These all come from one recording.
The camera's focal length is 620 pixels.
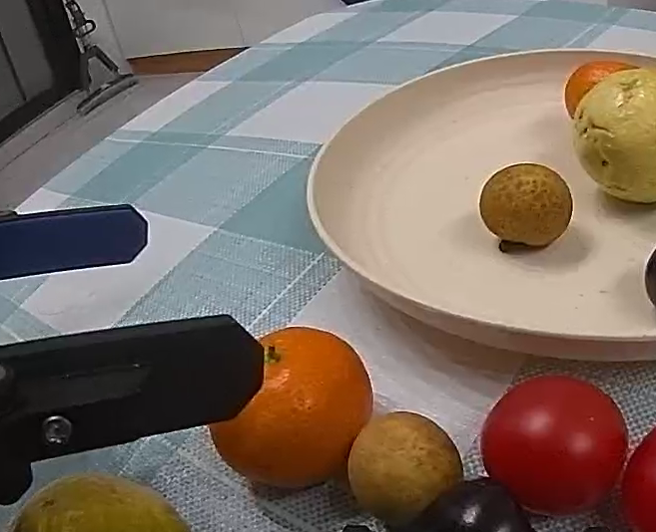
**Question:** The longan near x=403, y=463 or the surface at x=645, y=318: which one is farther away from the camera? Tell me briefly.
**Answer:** The more distant is the surface at x=645, y=318.

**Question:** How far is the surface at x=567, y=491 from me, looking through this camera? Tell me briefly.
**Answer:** The surface at x=567, y=491 sits about 4.2 inches away.

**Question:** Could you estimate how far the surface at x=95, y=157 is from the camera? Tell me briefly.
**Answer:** It's 15.7 inches away.

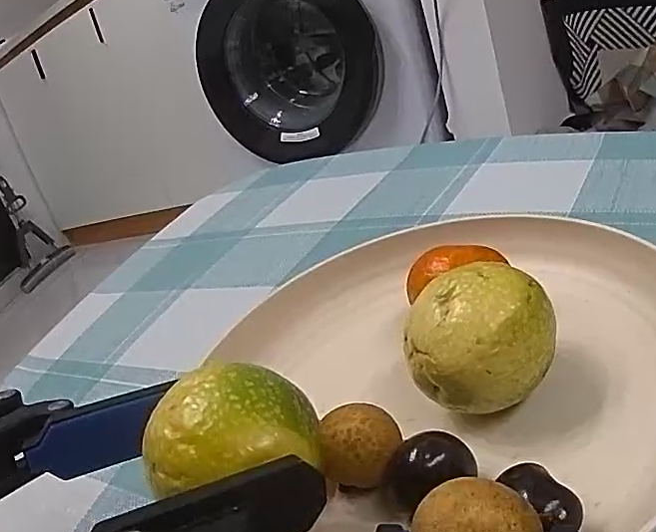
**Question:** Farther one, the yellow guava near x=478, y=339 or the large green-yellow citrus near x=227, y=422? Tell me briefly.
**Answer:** The yellow guava is more distant.

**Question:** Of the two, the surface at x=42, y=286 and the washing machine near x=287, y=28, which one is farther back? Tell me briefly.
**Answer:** The surface at x=42, y=286 is the farther one.

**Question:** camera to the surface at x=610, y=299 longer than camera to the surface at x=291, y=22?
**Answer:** No

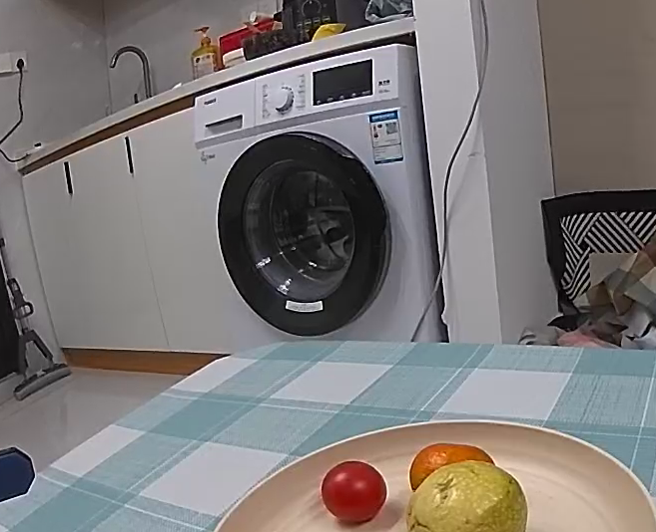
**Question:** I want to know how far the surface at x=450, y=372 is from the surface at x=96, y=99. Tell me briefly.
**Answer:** approx 100.4 inches

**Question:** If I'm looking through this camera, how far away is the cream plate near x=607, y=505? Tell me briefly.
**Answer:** Maybe 9.4 inches.

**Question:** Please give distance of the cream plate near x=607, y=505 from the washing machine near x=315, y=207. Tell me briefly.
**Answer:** Estimated: 56.6 inches.

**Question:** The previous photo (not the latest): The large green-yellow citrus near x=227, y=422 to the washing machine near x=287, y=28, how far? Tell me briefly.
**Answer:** Around 59.1 inches.

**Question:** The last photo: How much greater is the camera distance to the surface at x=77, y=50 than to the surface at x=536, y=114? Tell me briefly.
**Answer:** Around 37.9 inches, I think.

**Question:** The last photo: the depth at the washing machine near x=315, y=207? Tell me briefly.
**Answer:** It's roughly 64.6 inches from the lens.

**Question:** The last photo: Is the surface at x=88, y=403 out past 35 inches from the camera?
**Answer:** Yes

